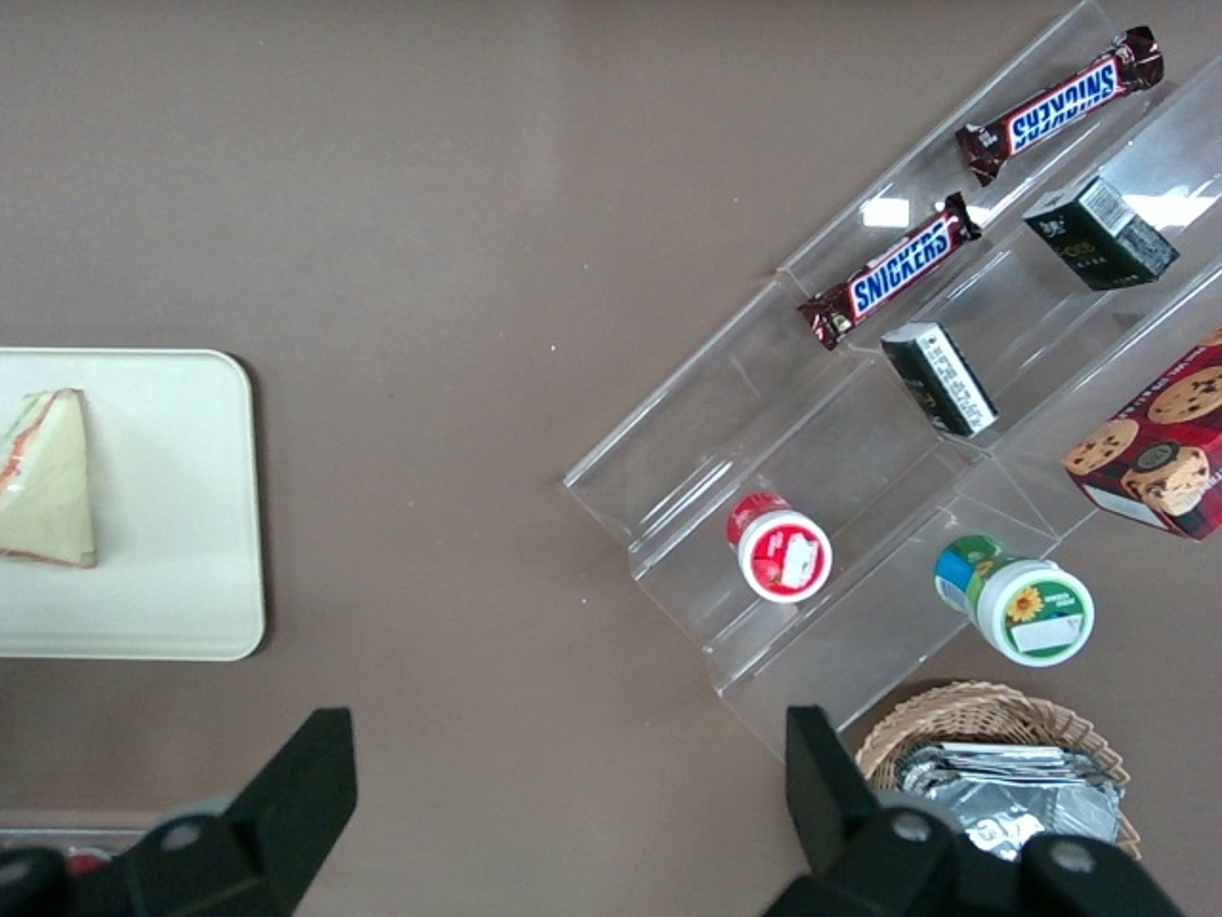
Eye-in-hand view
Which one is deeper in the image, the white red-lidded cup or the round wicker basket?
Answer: the round wicker basket
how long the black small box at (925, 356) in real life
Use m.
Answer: 0.077 m
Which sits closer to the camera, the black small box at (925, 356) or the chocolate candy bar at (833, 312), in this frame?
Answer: the black small box
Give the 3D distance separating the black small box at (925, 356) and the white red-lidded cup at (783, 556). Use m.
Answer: 0.142 m
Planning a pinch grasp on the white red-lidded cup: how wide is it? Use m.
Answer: 0.045 m
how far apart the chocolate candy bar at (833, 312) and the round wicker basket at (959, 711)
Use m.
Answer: 0.343 m
